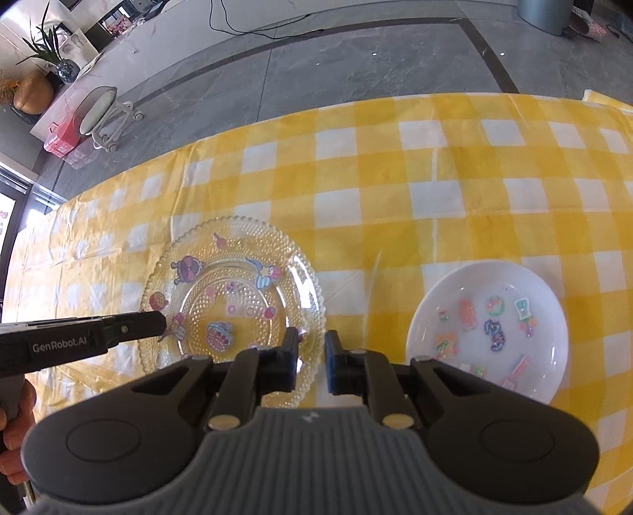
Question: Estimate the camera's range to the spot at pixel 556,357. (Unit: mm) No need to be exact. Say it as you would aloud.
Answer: One hundred twenty millimetres

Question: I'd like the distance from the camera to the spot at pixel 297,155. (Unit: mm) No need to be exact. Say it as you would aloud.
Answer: Two hundred ten millimetres

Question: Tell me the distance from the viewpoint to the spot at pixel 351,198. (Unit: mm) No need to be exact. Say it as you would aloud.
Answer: One hundred eighty-seven millimetres

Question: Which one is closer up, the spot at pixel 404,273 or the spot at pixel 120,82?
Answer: The spot at pixel 404,273

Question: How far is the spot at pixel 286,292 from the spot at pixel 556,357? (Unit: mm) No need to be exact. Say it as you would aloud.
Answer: One hundred sixty-four millimetres

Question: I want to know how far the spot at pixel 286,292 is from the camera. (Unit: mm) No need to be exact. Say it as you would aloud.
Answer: One hundred sixty-three millimetres

